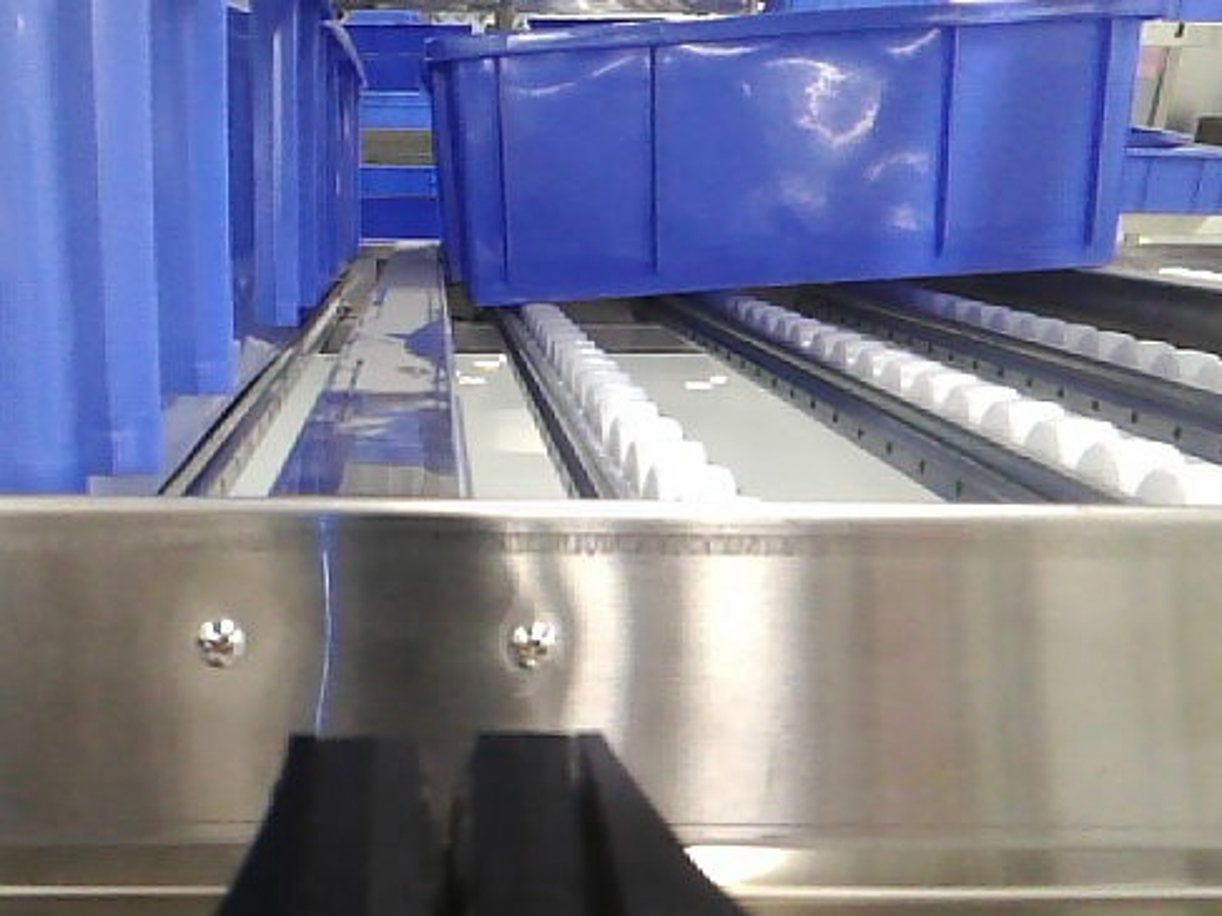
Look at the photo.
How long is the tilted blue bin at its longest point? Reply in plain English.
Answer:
The longest visible dimension of the tilted blue bin is 17.5 inches.
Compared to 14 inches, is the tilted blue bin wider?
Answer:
No.
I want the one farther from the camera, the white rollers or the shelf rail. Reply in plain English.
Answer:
Between the white rollers and the shelf rail, the more distant from the lens is the white rollers.
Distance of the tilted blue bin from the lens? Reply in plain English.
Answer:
The distance from the camera to the tilted blue bin is 31.9 inches.
